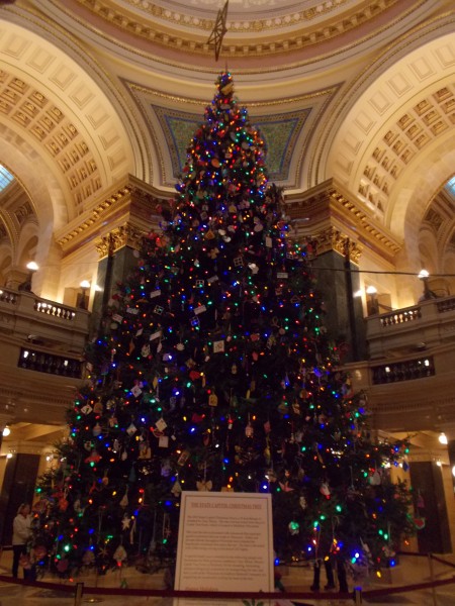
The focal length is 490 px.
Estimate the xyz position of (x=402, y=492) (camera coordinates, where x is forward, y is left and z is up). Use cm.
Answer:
(550, -198, -214)

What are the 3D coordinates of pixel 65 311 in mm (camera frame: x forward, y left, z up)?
(15352, 5104, -270)

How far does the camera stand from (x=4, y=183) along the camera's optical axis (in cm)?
2255

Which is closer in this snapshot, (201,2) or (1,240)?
(201,2)

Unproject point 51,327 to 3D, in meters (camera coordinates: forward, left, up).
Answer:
(14.59, 5.28, -0.74)

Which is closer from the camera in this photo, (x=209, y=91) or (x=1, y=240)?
(x=209, y=91)

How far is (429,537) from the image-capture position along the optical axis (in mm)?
11891

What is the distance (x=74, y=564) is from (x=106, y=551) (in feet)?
1.10

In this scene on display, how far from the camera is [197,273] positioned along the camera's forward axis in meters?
6.57

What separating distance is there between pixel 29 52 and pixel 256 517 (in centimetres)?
1729

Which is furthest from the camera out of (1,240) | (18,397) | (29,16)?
(1,240)

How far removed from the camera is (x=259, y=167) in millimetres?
7430

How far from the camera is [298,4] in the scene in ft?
59.7

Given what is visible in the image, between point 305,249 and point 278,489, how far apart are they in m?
3.34

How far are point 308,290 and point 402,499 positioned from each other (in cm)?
273

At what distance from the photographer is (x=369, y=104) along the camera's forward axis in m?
17.7

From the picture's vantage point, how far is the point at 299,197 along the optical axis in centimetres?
1686

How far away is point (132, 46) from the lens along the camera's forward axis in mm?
17750

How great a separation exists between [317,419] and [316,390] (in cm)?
37

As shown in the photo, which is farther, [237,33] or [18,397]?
[237,33]

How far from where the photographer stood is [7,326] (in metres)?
13.5

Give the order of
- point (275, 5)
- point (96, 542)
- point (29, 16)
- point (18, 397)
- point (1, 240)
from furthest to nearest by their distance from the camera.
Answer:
point (1, 240)
point (275, 5)
point (29, 16)
point (18, 397)
point (96, 542)

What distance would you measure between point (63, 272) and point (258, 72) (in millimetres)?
10748
